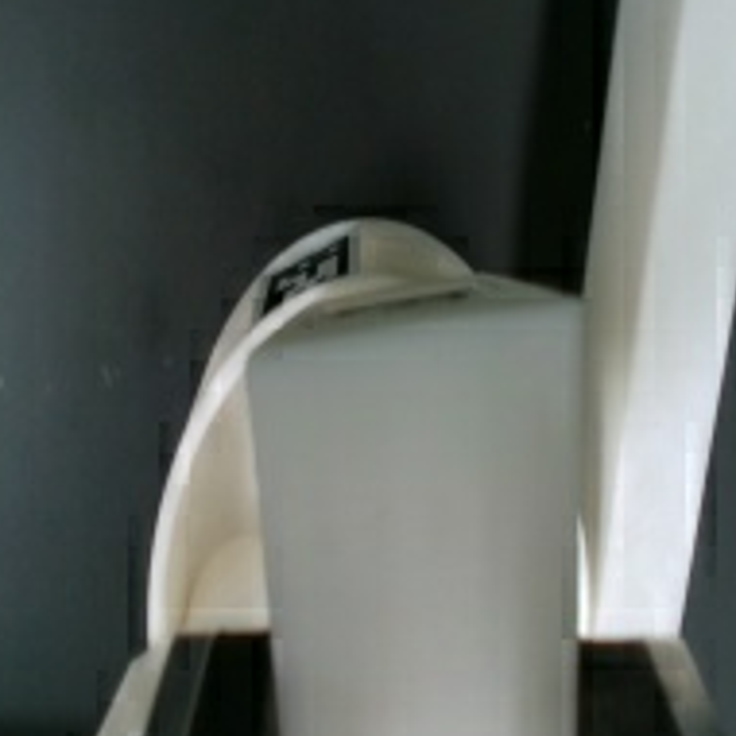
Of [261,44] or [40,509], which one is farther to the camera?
[40,509]

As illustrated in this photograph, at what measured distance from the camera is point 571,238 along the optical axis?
0.506ft

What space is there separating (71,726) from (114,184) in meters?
0.093

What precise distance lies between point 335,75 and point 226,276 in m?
0.039

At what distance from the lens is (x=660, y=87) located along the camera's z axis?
12.1cm

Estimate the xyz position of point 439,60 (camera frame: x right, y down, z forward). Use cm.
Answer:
(1.7, -4.1, 14.5)

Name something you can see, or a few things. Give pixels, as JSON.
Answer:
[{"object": "leg", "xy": [408, 509]}, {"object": "ring seat", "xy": [214, 451]}]

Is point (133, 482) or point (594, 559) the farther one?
point (133, 482)

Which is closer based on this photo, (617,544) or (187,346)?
(617,544)

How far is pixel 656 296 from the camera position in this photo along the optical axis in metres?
0.125

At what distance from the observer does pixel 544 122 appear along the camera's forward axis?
5.83 inches

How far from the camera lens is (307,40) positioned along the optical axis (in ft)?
0.470

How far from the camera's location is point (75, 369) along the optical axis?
0.521 ft

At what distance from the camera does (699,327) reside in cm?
12.7

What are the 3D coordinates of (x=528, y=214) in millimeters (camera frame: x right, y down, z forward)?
(40, -22, 153)

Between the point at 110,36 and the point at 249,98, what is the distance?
32 millimetres

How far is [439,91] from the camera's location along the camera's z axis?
0.146 m
